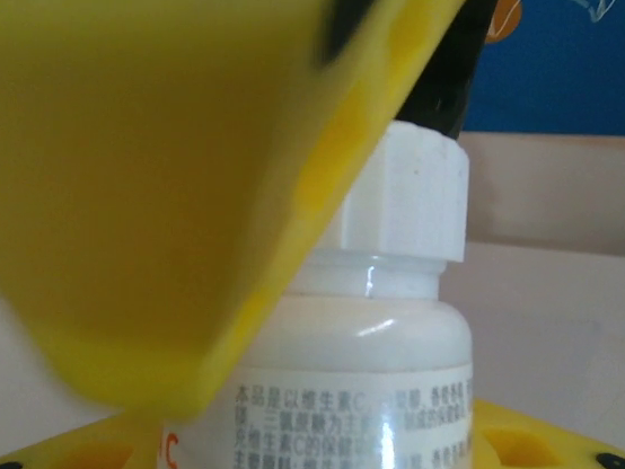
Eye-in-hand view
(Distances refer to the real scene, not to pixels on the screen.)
(1) For the log: distance between the point at [501, 245] and the point at [239, 436]?
Solution: 556 mm
(2) The point at [501, 245] or the point at [239, 436], farther from camera?
Solution: the point at [501, 245]
(3) If I'm looking through this camera, how far away is the point at [469, 193]?
Solution: 601 mm
(4) Am I right that the point at [529, 389] is closer to the camera than the point at [16, 456], or not? Reply YES or NO.
Solution: NO
